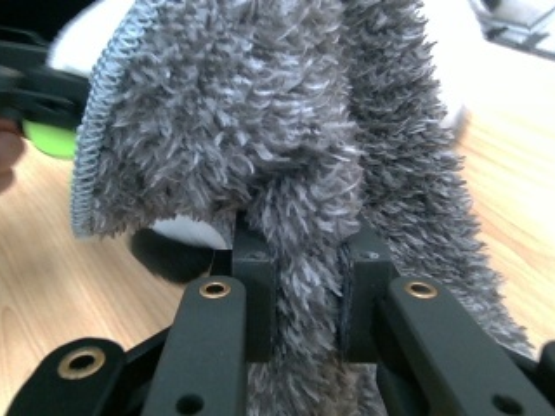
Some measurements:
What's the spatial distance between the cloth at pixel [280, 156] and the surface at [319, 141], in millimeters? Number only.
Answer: 9
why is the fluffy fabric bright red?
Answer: it's not red, it's grey
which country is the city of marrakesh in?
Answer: marrakesh is in morocco.
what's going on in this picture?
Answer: a black gripper is pinching a fuzzy grey cloth above a light wood-look surface, with a few blurry things behind it.
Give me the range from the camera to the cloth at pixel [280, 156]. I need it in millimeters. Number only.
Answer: 79
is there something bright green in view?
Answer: yes, at the left
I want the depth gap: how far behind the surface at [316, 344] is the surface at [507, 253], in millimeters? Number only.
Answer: 149
